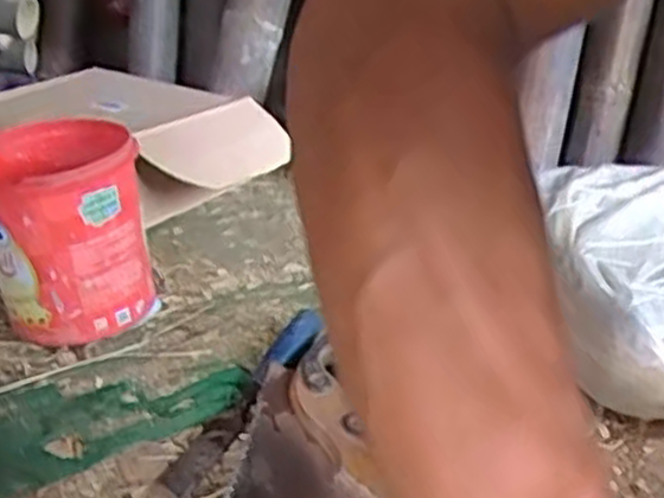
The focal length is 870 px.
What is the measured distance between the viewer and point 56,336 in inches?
28.73

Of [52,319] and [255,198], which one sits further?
[255,198]

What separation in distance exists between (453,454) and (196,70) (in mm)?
1063

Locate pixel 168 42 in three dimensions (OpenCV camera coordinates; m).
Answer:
(-0.234, -0.296, 1.245)

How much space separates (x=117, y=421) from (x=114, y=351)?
0.306 feet

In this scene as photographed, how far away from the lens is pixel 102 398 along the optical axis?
0.663m

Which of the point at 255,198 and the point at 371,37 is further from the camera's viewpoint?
the point at 255,198

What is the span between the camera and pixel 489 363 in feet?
0.749

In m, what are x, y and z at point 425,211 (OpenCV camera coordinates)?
(0.026, -0.010, 0.243)

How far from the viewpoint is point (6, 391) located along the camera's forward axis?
64.9cm

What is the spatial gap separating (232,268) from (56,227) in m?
0.246

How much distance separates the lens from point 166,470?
0.618m

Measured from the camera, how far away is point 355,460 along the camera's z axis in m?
0.616

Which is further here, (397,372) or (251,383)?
(251,383)

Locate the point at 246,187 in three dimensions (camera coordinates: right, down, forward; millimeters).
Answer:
(-103, -73, 1040)

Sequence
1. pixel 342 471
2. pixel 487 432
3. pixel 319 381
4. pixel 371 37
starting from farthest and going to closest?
pixel 319 381, pixel 342 471, pixel 371 37, pixel 487 432

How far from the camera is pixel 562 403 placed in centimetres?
22.4

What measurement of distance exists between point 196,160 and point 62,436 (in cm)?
37.3

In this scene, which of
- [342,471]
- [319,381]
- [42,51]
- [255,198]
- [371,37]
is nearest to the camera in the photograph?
[371,37]

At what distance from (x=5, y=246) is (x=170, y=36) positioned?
64.0 cm

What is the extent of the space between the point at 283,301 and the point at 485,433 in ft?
1.997

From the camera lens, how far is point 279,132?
1020 mm

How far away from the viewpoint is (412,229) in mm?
243
